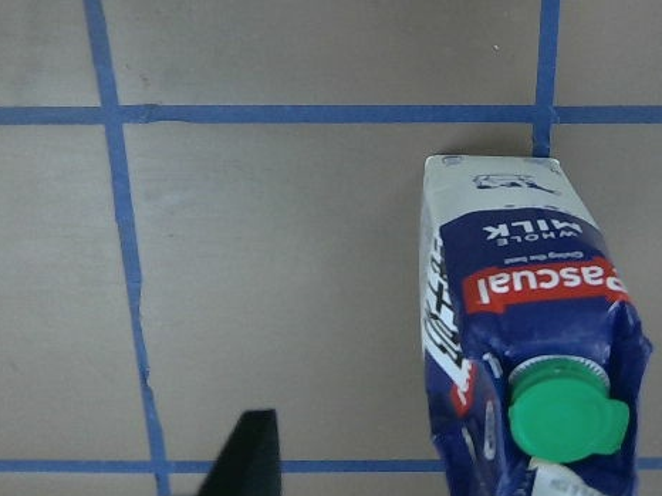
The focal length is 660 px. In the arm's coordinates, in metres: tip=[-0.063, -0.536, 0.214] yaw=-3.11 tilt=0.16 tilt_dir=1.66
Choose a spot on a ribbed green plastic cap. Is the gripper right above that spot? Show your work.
Ribbed green plastic cap: at (563, 415)
Where the gripper would land: (463, 331)
Offset right in the image: about 0.029 m
Offset up in the image: about -0.022 m
Image right, in the arm's axes = (cos(yaw), sin(yaw)) = (cos(-3.11), sin(-3.11)) = (-1.000, -0.032)
Image up, in the arm's axes = (-sin(yaw), cos(yaw)) = (0.032, -1.000)
Move = offset right * image right + offset up * image up = 0.029 * (-1.000, -0.032) + (-0.022) * (0.032, -1.000) = (-0.030, 0.021) m
Target = tip + move = (-0.063, -0.536) + (-0.030, 0.021) = (-0.093, -0.515) m
Length of the move = sqrt((-0.030)^2 + 0.021^2) = 0.037 m
Lined up (within 0.02 m)? 0.037 >= 0.02, so no
